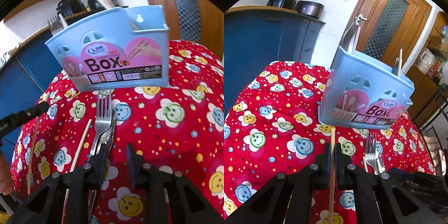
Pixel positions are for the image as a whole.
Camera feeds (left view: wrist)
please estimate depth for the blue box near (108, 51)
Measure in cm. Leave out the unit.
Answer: 13
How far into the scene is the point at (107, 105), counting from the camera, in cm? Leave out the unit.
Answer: 16
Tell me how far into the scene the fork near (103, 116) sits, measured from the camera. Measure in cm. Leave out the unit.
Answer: 15
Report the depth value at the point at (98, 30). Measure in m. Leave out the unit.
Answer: 0.10
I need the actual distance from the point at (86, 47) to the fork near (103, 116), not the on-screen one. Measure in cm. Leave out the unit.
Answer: 11
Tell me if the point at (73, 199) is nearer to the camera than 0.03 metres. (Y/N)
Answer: N
